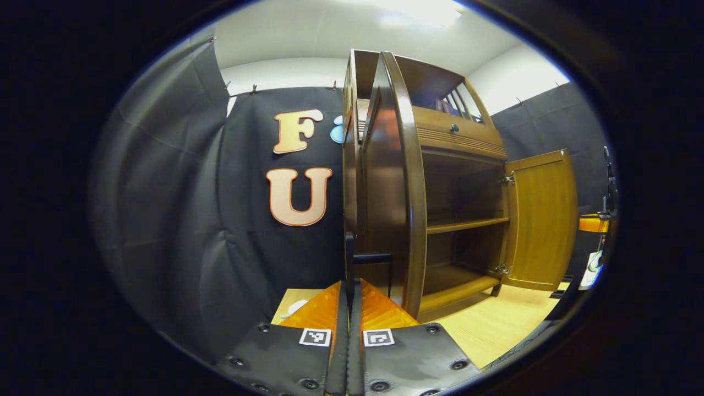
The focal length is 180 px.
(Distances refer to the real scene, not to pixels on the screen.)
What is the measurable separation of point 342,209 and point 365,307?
795 millimetres

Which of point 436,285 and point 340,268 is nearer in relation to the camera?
point 436,285

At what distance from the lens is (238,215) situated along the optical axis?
2.622 feet

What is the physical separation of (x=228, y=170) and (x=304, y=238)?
23.53 inches

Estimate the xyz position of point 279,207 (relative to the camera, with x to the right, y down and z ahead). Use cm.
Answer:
(-36.9, 5.3, 84.0)

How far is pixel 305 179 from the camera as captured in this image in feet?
2.797

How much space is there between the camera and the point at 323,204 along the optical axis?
86.2cm

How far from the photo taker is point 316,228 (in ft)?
2.868

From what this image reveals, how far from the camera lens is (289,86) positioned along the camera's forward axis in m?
0.948

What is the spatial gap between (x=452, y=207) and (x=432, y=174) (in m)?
0.225

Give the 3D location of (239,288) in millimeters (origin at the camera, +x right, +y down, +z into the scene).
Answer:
(-605, 545, 681)

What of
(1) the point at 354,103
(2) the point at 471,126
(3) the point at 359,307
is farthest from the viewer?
(2) the point at 471,126

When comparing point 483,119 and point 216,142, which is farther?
point 216,142

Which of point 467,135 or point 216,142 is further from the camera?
point 216,142

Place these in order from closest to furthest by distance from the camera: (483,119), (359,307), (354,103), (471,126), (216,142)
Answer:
1. (359,307)
2. (354,103)
3. (471,126)
4. (483,119)
5. (216,142)

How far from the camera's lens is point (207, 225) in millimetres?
608

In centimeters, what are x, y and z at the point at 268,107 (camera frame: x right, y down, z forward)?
(-52.2, -64.9, 87.6)

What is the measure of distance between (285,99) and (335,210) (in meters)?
0.850

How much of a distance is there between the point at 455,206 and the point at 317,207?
28.24 inches

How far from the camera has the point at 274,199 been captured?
0.837 metres

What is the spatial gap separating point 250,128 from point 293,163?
40.7cm

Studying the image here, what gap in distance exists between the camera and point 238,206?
80.6 cm

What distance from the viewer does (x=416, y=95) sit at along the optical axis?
2.615 ft
